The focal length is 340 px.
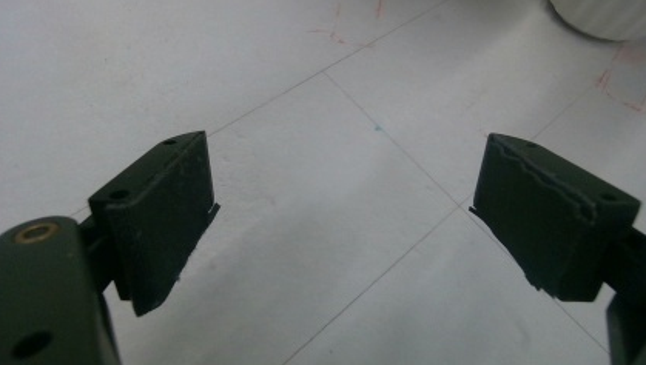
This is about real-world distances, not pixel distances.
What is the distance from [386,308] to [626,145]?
0.145m

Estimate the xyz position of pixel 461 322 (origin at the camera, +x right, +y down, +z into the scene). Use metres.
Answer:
(0.051, 0.051, 0.122)

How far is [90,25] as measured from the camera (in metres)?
0.171

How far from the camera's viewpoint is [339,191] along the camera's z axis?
14.1 cm

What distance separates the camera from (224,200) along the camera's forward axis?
0.446ft

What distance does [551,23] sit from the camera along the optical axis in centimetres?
19.7

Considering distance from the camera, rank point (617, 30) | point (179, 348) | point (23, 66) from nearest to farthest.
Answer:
1. point (179, 348)
2. point (23, 66)
3. point (617, 30)

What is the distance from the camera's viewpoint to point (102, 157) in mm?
140

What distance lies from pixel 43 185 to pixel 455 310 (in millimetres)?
167

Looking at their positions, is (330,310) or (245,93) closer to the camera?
(330,310)

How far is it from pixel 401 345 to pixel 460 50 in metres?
0.153

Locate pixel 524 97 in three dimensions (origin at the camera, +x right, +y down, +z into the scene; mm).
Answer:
(104, -44, 171)

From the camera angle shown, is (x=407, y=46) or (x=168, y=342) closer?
(x=168, y=342)

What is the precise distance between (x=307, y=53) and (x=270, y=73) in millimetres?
23

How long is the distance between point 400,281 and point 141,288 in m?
0.089

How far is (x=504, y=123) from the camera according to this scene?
6.40 inches

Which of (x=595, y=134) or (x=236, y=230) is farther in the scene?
(x=595, y=134)

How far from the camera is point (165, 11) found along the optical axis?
18.0 cm

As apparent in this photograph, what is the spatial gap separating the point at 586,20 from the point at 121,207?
0.238m

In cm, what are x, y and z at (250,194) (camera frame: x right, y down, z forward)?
(-3.0, 0.5, 13.8)

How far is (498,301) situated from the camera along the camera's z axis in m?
0.126

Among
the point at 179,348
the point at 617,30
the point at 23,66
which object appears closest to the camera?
the point at 179,348

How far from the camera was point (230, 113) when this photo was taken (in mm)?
154
